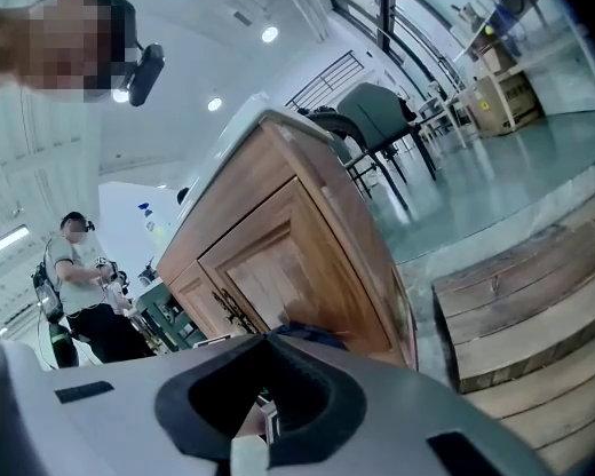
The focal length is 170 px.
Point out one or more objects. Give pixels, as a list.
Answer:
- person [78, 274]

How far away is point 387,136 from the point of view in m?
1.122

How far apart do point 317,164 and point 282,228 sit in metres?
0.100

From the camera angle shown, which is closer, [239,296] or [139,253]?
[239,296]

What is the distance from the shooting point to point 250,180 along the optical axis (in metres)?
0.209

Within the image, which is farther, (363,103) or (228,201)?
(363,103)

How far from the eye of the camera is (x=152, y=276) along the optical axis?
2.243 meters

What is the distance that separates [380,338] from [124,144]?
642.4 cm

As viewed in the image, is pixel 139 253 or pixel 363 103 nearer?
pixel 363 103

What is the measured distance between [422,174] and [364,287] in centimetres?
178.1

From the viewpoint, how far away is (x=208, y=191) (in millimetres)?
239

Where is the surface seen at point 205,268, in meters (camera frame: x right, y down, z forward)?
(-0.192, 0.062, 0.325)

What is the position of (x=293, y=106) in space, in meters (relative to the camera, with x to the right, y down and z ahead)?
(0.000, -4.470, 5.232)

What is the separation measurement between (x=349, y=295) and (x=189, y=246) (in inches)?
12.48

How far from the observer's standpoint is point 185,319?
1060 mm

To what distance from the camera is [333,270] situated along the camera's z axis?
0.703ft

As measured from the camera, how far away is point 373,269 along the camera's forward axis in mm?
231

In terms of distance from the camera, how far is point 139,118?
9.844ft
